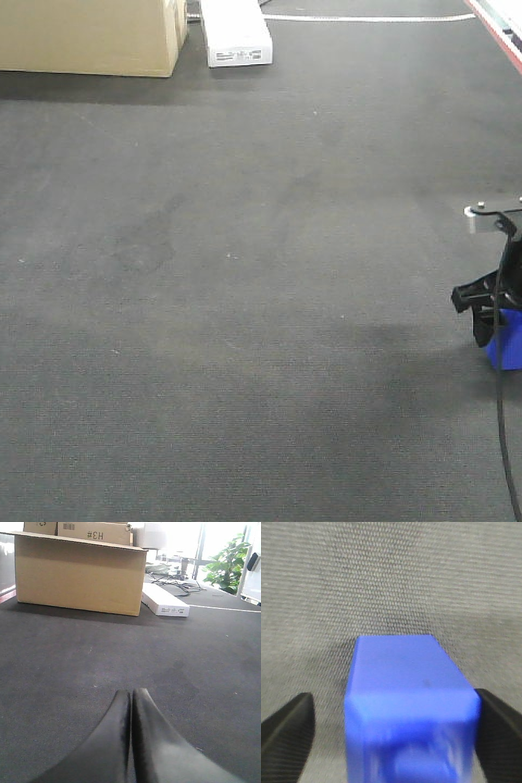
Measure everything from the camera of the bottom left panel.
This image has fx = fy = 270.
[request] real length of the cardboard box at (78,573)? A rough figure will do.
[reply] 44 centimetres.
[request] So how far away from us is the cardboard box at (78,573) in this picture? A rough figure will do.
[reply] 94 centimetres.
[request] What does the cardboard box at (78,573) measure across? A rough figure will do.
[reply] 25 centimetres.
